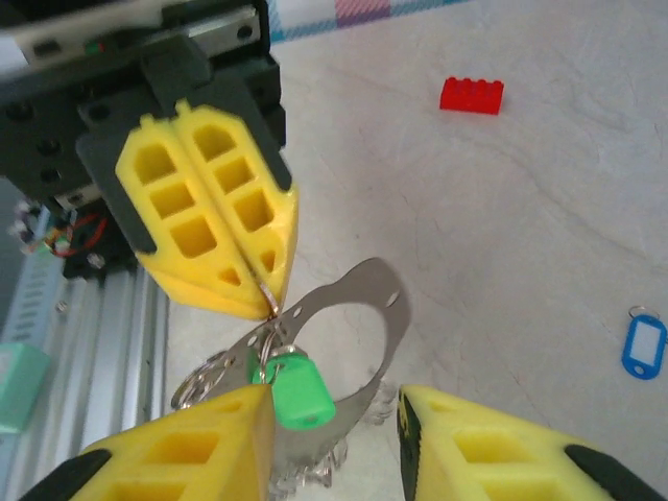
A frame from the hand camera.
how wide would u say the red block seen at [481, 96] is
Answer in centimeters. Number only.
3.1
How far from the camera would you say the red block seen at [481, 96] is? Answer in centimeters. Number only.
43.9
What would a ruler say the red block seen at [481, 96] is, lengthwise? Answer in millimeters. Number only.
62
